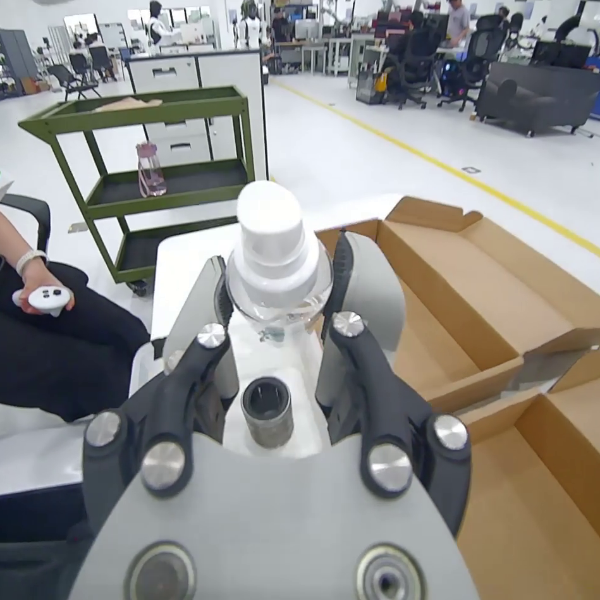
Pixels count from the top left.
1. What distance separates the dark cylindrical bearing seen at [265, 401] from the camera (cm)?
33 cm
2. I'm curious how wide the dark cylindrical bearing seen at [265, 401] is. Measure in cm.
5 cm
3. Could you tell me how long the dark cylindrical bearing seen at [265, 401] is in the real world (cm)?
8 cm
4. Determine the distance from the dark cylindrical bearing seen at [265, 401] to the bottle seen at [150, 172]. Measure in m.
1.15 m
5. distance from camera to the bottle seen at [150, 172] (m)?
1.20 m
